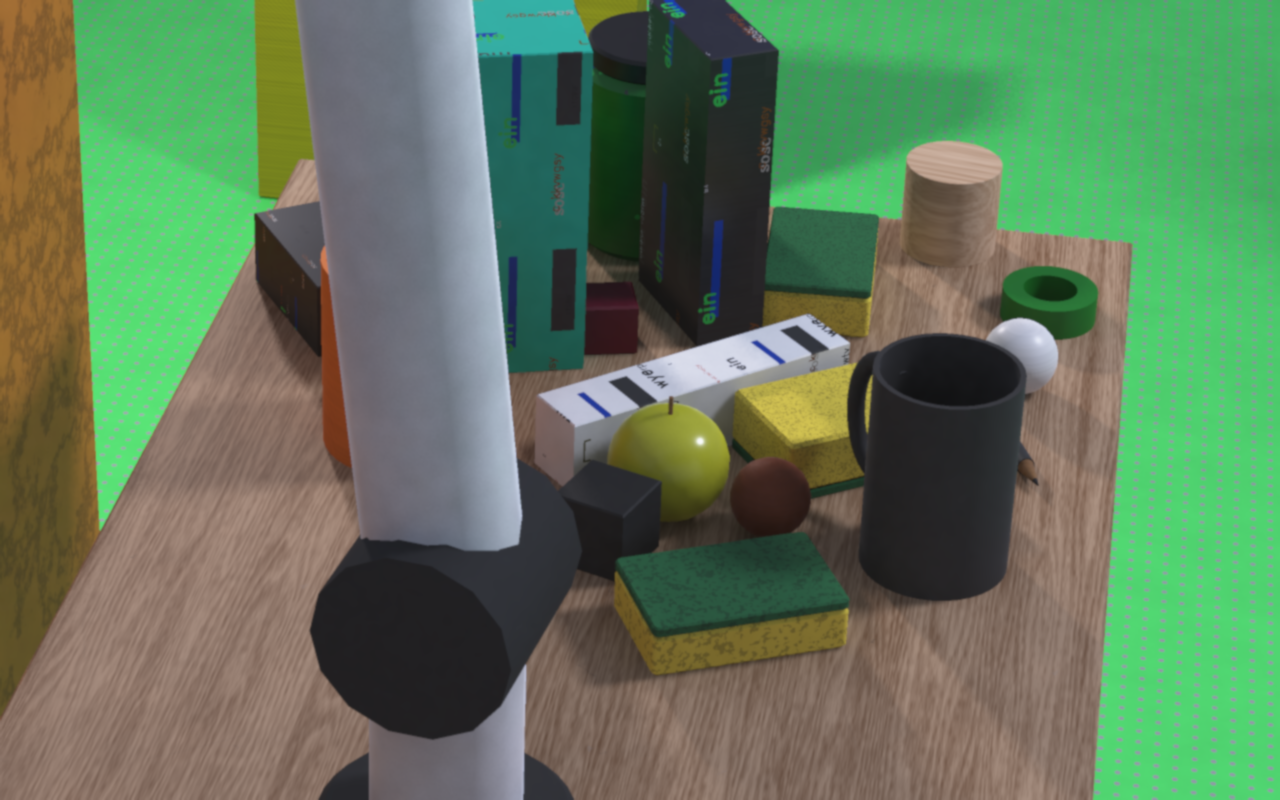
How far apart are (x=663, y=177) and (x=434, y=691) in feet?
1.98

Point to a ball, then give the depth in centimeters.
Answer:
(770, 497), 184.3 centimeters

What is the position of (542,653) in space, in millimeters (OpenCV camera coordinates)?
(-49, 127, 1771)

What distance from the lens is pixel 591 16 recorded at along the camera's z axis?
3830 mm

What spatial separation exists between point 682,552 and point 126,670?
28.6 centimetres

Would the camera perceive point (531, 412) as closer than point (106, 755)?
No

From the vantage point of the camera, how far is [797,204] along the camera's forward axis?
13.252 ft

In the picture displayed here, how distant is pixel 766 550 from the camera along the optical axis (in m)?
1.81

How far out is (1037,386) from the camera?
1995mm

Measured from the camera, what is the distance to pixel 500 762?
5.112 ft

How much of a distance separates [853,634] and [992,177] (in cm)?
42.4

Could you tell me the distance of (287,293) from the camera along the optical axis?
2045mm

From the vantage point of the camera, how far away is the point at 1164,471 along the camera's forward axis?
3.56 metres

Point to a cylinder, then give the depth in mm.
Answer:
[950, 203], 2118 mm

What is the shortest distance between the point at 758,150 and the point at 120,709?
0.51 meters

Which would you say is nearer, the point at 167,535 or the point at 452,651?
the point at 452,651

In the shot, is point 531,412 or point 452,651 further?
point 531,412

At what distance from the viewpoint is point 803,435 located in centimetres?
189.1

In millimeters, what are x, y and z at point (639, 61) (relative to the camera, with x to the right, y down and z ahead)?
(0, -198, 2066)
